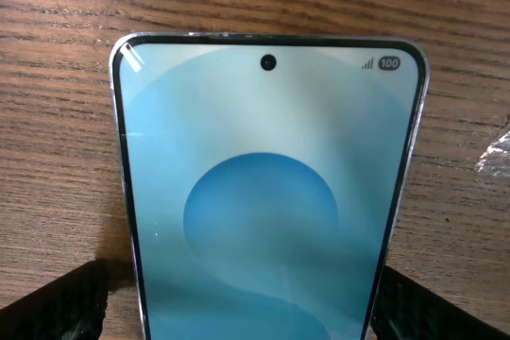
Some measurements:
Needed: the hand-frame displacement taking the fingertips to the phone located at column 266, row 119.
A: right: 0.7 cm, down: 5.2 cm, back: 0.3 cm
B: right: 0.7 cm, up: 5.2 cm, back: 0.3 cm
B

